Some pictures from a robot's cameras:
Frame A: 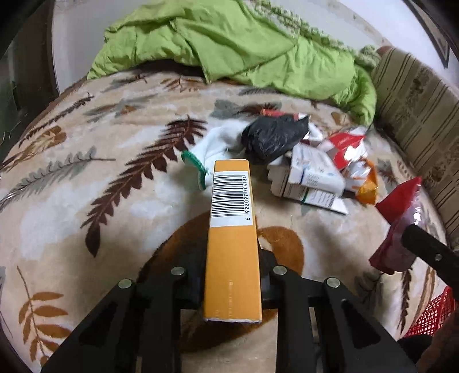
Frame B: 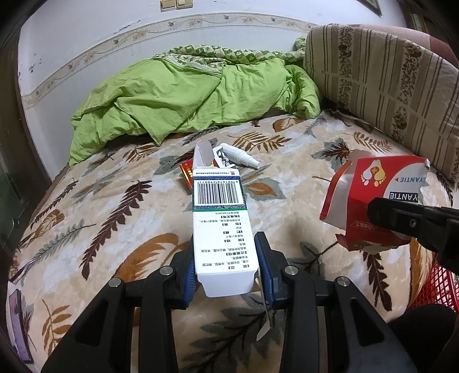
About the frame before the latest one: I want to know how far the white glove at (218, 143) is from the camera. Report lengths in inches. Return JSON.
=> {"answer_in": 6.6}
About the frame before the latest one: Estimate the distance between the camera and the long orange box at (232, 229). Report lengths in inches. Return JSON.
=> {"answer_in": 3.5}
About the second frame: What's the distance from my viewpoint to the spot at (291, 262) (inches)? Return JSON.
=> {"answer_in": 6.7}
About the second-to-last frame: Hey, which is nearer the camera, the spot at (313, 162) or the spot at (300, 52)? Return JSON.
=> {"answer": "spot at (313, 162)"}
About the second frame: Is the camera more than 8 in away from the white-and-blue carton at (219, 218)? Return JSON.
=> {"answer": false}
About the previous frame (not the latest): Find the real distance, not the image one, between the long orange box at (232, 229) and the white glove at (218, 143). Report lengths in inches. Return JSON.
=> {"answer_in": 4.0}
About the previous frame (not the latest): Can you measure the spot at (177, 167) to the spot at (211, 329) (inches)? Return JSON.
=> {"answer_in": 6.5}
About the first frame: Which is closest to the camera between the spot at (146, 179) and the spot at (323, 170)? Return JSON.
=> {"answer": "spot at (323, 170)"}
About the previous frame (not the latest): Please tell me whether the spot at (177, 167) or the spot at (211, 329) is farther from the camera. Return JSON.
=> {"answer": "spot at (177, 167)"}
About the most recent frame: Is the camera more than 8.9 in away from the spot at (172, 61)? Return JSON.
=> {"answer": true}
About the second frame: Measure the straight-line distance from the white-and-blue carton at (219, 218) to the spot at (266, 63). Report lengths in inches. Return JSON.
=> {"answer_in": 30.3}
